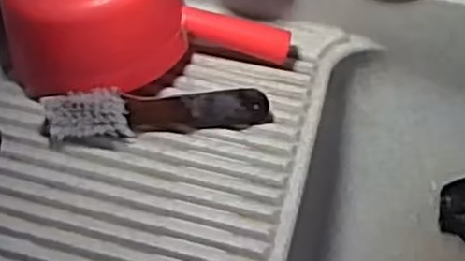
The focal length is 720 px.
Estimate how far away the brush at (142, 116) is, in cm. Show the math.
Edges: (44, 119), (272, 113)
Real size parallel to the image plane ~ 21.0 cm
Size in pixels = sqrt((272 - 44)**2 + (119 - 113)**2) = 228 px
Distance from the camera = focal length * real size / size in pixels = 720 * 21.0 / 228 = 66.3 cm
